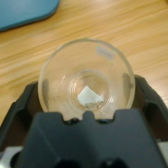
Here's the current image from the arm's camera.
<question>Does the surface at [3, 93] fall at a range of less than 0.1 meters from the camera? Reply YES or NO.</question>
<answer>NO</answer>
<question>Does the surface at [14, 112] fall at a range of less than 0.18 meters from the camera? Reply YES or NO.</question>
<answer>YES</answer>
<question>Does the surface at [85, 25] fall at a range of less than 0.3 meters from the camera? Reply YES or NO.</question>
<answer>YES</answer>
